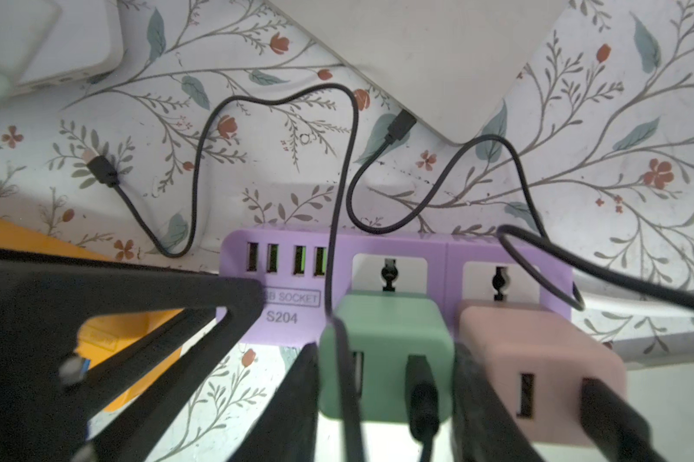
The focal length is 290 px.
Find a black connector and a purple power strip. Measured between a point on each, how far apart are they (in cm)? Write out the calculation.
Black connector: at (100, 166), depth ≈ 16.5 cm
Purple power strip: at (291, 322), depth ≈ 13.1 cm
Gap in the image plane ≈ 13.8 cm
Depth gap = 16.5 - 13.1 = 3.4 cm
Straight-line distance = sqrt(gap in the image plane^2 + depth gap^2) = sqrt(13.8^2 + 3.4^2) = 14.2 cm
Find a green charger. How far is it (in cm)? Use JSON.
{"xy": [389, 334], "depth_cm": 9.0}
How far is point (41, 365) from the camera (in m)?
0.060
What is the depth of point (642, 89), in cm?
16.1
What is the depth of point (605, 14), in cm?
16.3
